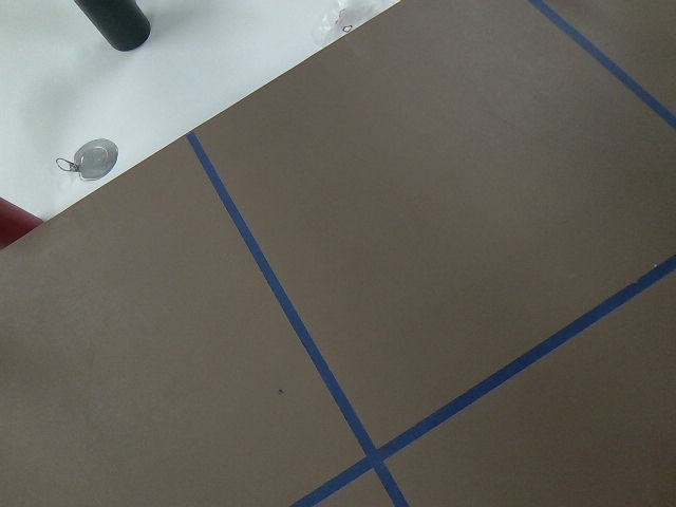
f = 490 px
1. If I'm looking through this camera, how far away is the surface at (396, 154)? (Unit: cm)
50.1 cm
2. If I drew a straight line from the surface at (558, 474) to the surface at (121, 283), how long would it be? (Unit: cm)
44.0 cm
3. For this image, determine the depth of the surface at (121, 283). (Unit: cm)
50.9 cm
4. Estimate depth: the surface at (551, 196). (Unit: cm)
45.7 cm
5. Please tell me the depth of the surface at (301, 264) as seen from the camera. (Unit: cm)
48.0 cm
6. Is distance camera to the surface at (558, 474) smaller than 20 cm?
no
